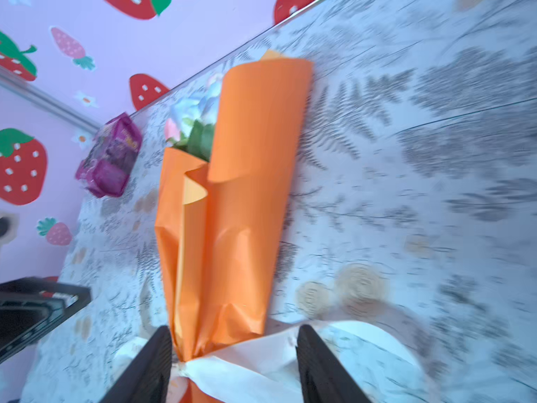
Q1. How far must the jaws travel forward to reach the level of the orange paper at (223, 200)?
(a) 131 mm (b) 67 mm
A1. a

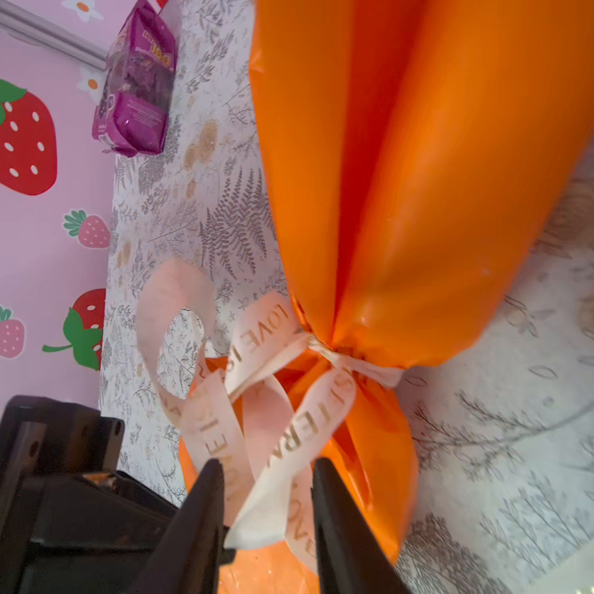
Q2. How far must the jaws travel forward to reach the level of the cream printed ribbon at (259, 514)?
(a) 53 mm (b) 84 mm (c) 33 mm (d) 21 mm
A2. d

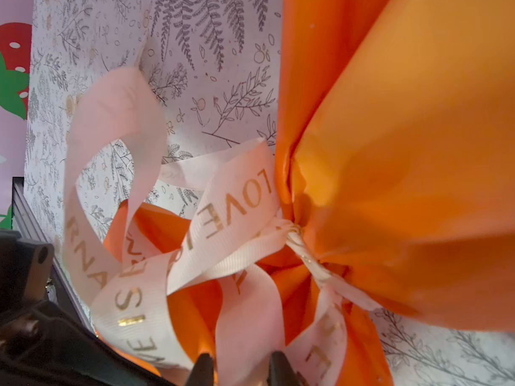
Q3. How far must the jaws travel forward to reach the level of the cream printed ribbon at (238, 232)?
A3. 20 mm

